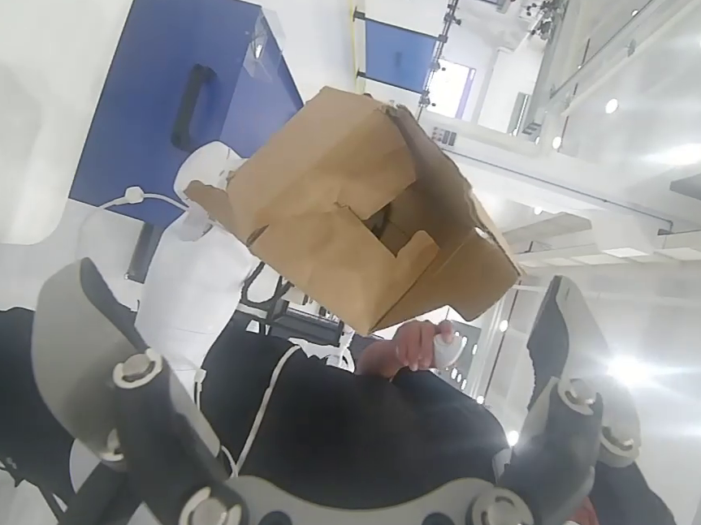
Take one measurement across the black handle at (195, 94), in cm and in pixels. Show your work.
True size: about 14.2 cm
Edges: (182, 150), (203, 65)
Apparent size = sqrt((203 - 182)^2 + (150 - 65)^2) = 88 px
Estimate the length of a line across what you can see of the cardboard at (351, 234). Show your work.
True size: about 8.3 cm
Edges: (295, 284), (444, 154)
Apparent size = sqrt((444 - 295)^2 + (284 - 154)^2) = 198 px
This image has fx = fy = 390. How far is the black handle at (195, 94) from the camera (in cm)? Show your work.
Depth = focal length * true size / apparent size = 390 * 14.2 / 88 = 62.9 cm
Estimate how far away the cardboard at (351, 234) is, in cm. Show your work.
Depth = focal length * true size / apparent size = 390 * 8.3 / 198 = 16.3 cm
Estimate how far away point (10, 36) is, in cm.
40.1
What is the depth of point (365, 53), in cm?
546.2
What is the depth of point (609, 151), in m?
5.67
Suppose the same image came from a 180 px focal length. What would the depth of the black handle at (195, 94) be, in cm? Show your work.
Depth = focal length * true size / apparent size = 180 * 14.2 / 88 = 29.0 cm
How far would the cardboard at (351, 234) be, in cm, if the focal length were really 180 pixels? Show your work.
Depth = focal length * true size / apparent size = 180 * 8.3 / 198 = 7.5 cm
